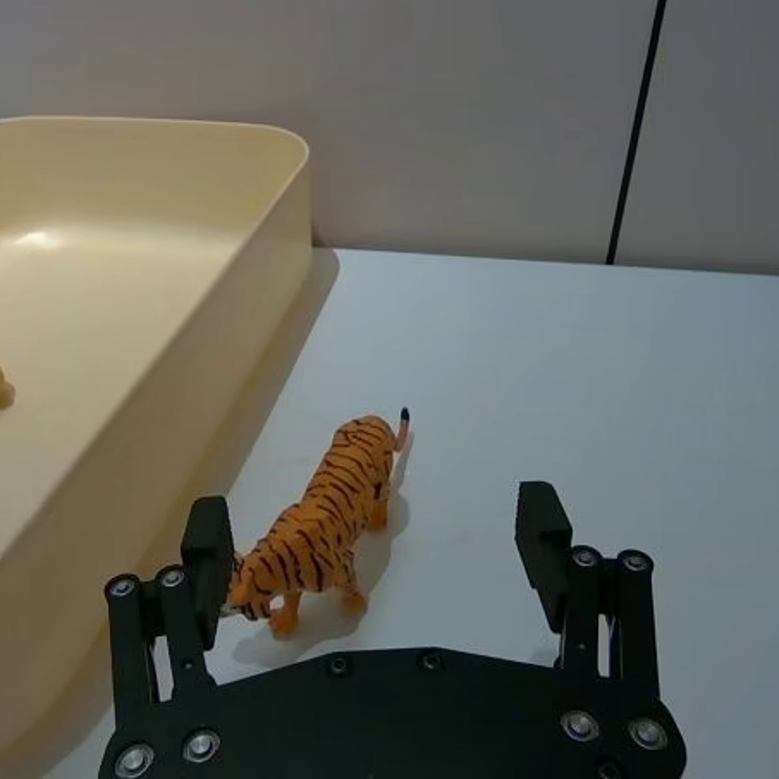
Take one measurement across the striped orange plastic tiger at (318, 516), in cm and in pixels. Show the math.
Actual size ≈ 7.7 cm
Endpoints: (287, 636), (343, 423)
Size in the image = √((343 − 287)² + (636 − 423)²) = 220 px
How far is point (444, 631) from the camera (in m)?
0.236
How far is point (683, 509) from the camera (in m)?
0.272
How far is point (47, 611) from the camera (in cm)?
20.0
